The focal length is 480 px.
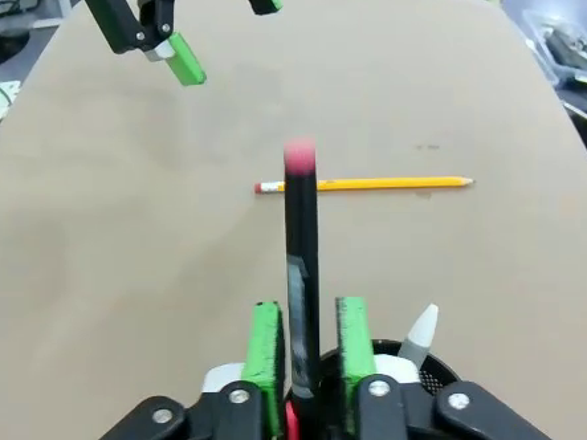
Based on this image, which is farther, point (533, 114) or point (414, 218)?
point (533, 114)

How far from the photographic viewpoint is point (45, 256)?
328 mm

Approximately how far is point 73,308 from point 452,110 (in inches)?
14.64

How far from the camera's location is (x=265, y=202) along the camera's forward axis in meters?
0.364

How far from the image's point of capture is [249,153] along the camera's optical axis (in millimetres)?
395

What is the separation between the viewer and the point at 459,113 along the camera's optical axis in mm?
438

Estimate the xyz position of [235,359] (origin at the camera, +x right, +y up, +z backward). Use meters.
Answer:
(-0.036, -0.086, -0.289)

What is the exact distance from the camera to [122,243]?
1.107 feet

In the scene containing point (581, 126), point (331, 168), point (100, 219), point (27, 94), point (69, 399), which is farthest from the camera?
point (581, 126)

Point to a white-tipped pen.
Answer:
(423, 334)

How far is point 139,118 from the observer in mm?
418

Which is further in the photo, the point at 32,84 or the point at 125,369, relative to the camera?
the point at 32,84

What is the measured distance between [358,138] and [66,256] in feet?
0.841

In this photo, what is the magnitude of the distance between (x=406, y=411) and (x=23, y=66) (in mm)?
2277

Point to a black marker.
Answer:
(301, 251)

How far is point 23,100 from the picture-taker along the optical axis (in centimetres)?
43.8

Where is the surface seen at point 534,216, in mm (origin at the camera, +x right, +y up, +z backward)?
(199, 3, -365)

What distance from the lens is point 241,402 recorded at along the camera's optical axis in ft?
0.300

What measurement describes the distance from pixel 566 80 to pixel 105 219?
208.7 centimetres
